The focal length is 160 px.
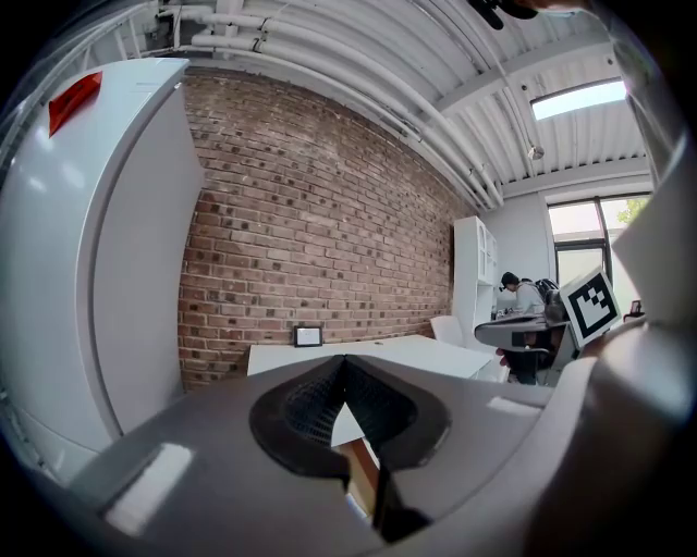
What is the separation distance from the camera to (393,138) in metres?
1.285

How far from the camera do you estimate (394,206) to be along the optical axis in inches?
48.28

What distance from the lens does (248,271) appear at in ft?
2.375

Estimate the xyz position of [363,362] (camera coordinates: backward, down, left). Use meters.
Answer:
(-0.095, 0.053, -0.011)

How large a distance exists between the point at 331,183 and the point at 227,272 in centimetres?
78.4

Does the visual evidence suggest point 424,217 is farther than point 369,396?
Yes

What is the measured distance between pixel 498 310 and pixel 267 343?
287.0cm

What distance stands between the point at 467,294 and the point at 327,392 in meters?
1.825

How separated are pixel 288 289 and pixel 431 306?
4.336ft

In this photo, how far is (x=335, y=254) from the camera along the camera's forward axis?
96.1cm

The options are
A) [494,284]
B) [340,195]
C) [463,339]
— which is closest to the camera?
[340,195]

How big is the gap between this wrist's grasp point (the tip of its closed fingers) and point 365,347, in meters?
0.898

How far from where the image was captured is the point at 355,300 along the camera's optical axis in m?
1.029

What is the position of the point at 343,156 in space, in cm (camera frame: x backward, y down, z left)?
(-99.3, -84.5, 1.4)

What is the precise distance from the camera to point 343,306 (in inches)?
38.79

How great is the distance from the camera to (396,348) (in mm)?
949

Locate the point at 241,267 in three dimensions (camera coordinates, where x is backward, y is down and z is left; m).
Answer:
(-0.706, -0.049, 0.496)

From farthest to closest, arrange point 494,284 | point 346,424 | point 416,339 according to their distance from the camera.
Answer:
point 494,284
point 416,339
point 346,424

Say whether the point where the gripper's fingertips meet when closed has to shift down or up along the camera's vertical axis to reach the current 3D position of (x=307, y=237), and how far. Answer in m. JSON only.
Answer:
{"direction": "up", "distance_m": 0.270}

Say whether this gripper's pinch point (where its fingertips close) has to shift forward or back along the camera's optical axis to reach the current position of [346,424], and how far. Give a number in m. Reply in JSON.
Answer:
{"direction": "forward", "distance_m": 0.220}

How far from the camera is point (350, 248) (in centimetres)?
101.0

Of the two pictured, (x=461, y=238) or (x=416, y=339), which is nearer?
(x=416, y=339)

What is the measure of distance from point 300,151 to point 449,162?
67.63 inches

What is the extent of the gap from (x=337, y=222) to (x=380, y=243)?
0.358m

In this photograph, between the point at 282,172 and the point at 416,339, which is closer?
the point at 282,172

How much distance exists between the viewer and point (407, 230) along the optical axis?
1.294m

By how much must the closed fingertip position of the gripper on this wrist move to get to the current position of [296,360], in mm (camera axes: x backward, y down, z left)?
(-545, 310, 220)
